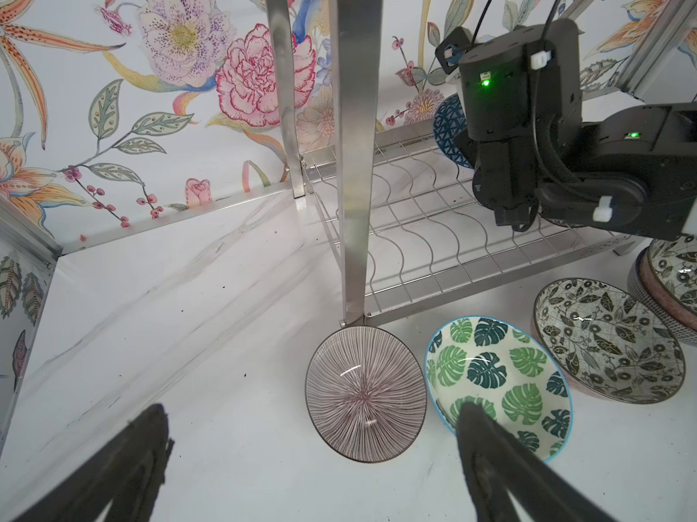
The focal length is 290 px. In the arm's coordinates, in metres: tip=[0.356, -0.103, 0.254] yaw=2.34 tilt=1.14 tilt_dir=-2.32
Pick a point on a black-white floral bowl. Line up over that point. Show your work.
Black-white floral bowl: pixel (614, 349)
Going straight down, the gripper lands at: (337, 475)
Error right in the image ≈ 0.299 m
Error up in the image ≈ 0.096 m
Image right, in the arm's axes = (cos(yaw), sin(yaw)) = (cos(2.34), sin(2.34)) = (-0.696, 0.718)
Image up, in the arm's axes = (-sin(yaw), cos(yaw)) = (-0.718, -0.696)
Move = error right * image right + error up * image up = 0.299 * (-0.696, 0.718) + 0.096 * (-0.718, -0.696) = (-0.277, 0.148) m
New position = tip + move = (0.356, -0.103) + (-0.277, 0.148) = (0.079, 0.045) m
Length of the move = sqrt((-0.277)^2 + 0.148^2) = 0.314 m
Lined up to begin with (within 0.02 m)? 0.314 >= 0.02, so no
